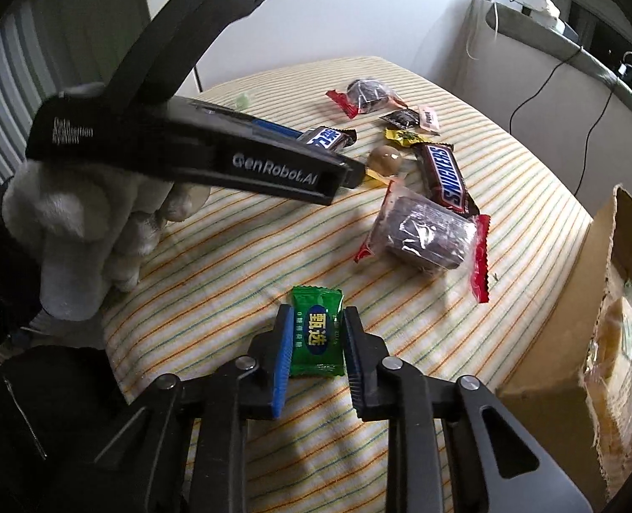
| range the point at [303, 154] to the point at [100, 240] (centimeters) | 10 |
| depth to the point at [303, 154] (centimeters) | 9 |
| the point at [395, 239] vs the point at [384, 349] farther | point at [395, 239] |
